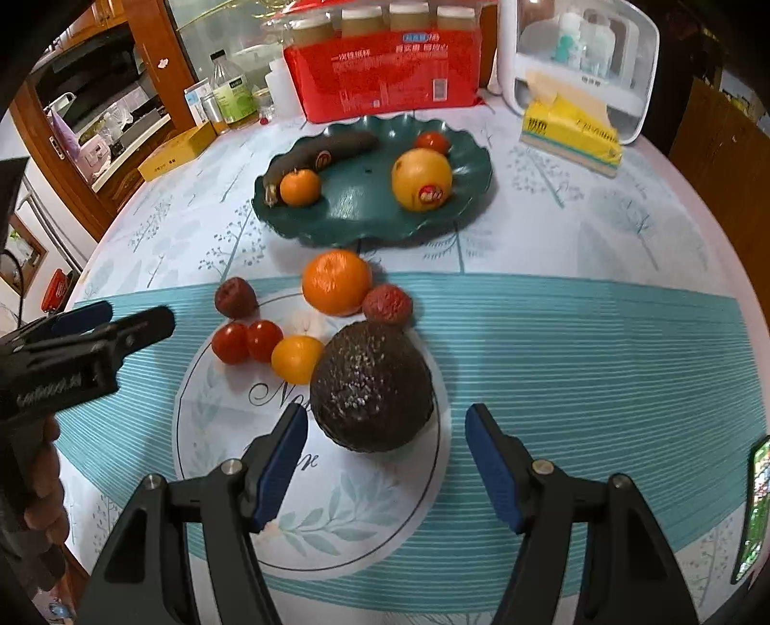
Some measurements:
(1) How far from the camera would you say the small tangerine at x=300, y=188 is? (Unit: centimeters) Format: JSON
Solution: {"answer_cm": 23.7}
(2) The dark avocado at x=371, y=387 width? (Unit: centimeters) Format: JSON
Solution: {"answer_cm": 5.7}
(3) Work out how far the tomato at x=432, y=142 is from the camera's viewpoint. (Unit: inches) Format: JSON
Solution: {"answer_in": 10.0}
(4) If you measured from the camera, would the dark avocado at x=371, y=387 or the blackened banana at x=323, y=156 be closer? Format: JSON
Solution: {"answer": "dark avocado"}
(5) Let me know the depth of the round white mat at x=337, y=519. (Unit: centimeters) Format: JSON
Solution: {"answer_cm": 14.0}
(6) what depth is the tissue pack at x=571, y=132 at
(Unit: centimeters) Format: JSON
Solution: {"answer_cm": 24.0}
